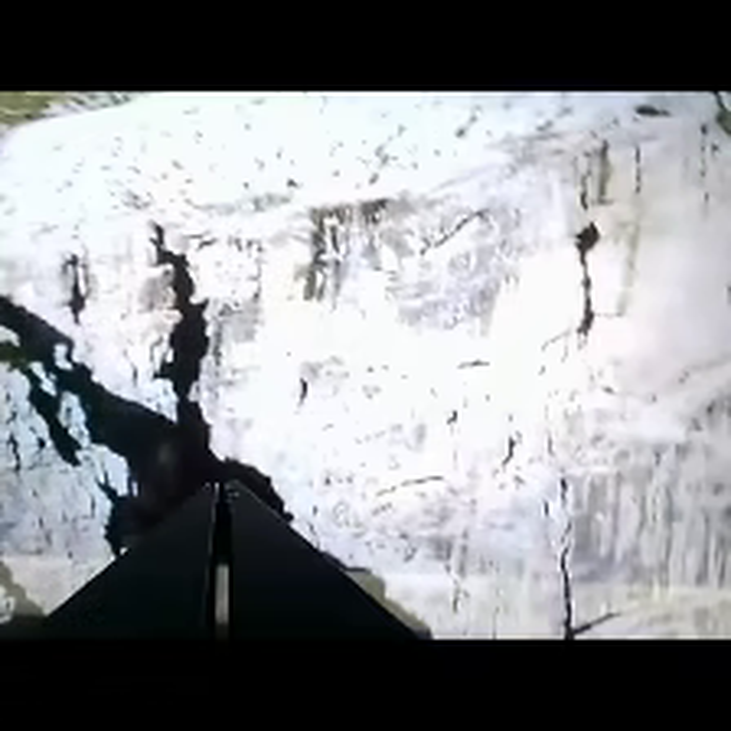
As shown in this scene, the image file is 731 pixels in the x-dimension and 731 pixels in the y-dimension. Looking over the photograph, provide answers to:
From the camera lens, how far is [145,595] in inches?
4.29

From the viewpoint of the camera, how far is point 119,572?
0.116 metres

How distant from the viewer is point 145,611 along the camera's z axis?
0.104 metres

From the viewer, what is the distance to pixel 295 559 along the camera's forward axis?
12.3 centimetres

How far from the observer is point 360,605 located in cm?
10.8

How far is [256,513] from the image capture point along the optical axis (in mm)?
142

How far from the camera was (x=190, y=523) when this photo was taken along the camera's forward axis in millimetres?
137

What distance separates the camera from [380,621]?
0.103 metres

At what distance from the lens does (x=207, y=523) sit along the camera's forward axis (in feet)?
0.453
